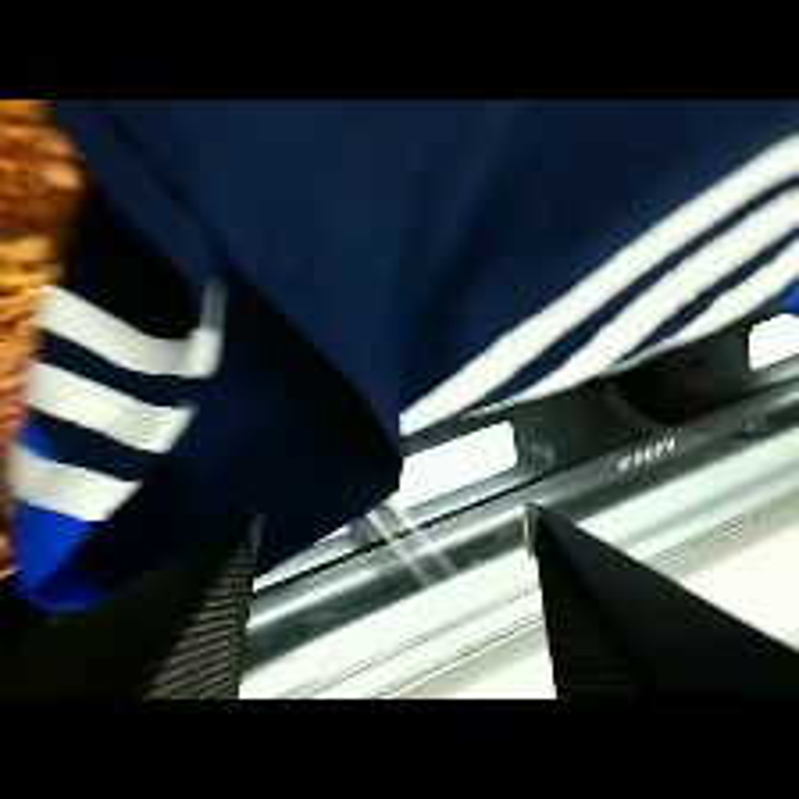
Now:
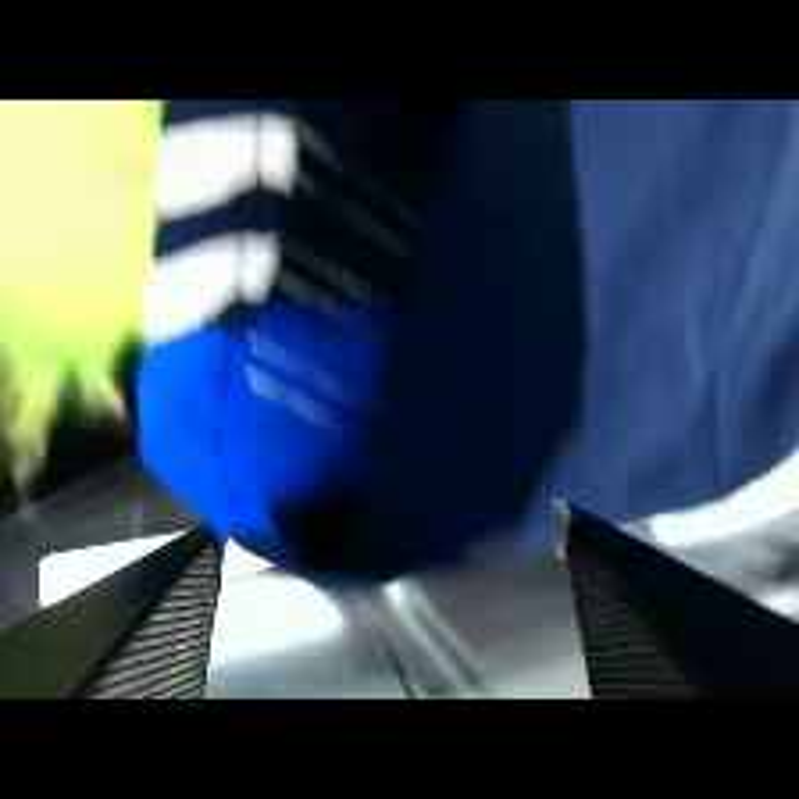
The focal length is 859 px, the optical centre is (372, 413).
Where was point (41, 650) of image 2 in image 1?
on the gripper
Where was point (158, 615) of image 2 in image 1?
on the gripper
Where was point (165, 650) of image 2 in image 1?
on the gripper
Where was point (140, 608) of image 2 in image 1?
on the gripper
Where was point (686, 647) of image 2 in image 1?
on the gripper
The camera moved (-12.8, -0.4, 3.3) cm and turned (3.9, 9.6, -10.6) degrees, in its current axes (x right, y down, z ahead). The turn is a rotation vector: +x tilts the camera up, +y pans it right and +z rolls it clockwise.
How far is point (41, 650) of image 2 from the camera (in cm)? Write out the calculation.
Same point in image 1: it moves with the camera, so can't triangulate
Estimated depth ≈ 7.8 cm
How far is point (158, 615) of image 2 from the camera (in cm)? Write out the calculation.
Same point in image 1: it moves with the camera, so can't triangulate
Estimated depth ≈ 9.2 cm
